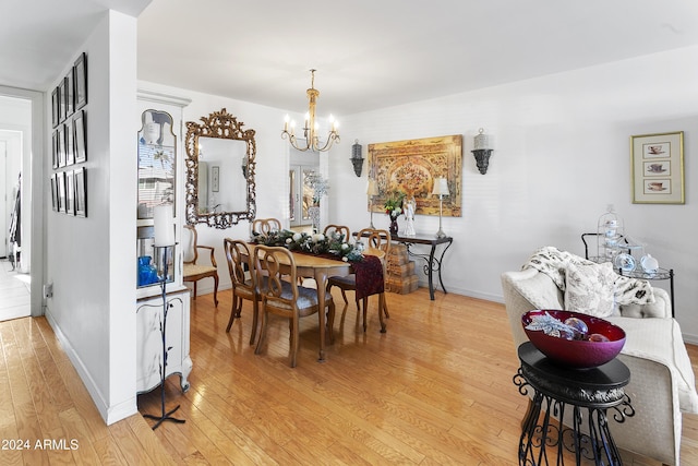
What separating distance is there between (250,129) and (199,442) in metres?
4.13

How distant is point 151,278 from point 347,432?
1.49 metres

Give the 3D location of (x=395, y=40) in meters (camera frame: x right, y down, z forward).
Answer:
(0.38, -1.58, 3.11)

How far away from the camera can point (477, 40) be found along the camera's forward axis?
312 centimetres

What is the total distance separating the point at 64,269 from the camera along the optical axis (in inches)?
116

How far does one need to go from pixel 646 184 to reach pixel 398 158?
2.86 metres

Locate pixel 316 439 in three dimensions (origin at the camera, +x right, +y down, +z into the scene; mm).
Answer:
(-169, 1085, 1981)

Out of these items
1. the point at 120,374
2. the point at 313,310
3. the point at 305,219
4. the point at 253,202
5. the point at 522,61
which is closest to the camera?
the point at 120,374

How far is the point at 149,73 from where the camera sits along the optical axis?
3.96 m

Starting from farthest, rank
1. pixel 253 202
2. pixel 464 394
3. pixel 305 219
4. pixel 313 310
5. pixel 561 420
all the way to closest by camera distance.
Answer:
1. pixel 305 219
2. pixel 253 202
3. pixel 313 310
4. pixel 464 394
5. pixel 561 420

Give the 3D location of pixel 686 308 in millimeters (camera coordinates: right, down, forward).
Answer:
(3029, 675, 3379)

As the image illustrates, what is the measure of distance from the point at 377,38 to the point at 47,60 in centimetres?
248

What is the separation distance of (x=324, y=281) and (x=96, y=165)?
1652mm

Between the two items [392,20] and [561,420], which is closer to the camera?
[561,420]

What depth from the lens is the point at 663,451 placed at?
5.41 ft

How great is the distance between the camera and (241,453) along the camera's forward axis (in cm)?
186

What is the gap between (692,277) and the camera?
10.9 ft

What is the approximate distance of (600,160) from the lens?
3.77m

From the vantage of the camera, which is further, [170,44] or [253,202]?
[253,202]

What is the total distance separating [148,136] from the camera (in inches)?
90.2

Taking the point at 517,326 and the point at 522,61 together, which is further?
the point at 522,61

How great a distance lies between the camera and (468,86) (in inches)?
175

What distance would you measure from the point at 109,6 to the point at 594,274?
326 cm
